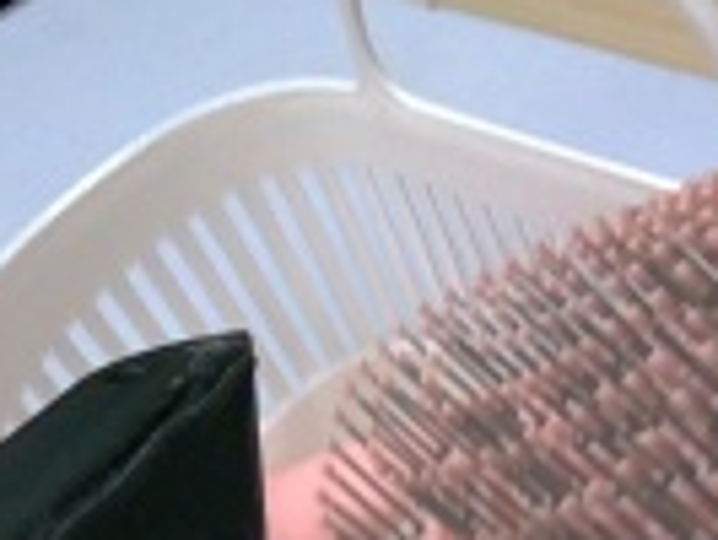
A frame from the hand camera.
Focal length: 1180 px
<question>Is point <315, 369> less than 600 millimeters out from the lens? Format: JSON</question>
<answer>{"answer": true}</answer>
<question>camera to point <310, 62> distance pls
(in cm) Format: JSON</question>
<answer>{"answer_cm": 45.2}</answer>
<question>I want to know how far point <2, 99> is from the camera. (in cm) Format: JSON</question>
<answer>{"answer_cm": 50.7}</answer>
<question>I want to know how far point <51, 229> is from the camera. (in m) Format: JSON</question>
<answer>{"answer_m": 0.231}</answer>
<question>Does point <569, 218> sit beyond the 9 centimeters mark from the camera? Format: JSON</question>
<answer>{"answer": true}</answer>
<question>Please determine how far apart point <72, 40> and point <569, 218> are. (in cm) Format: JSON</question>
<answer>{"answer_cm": 36.6}</answer>
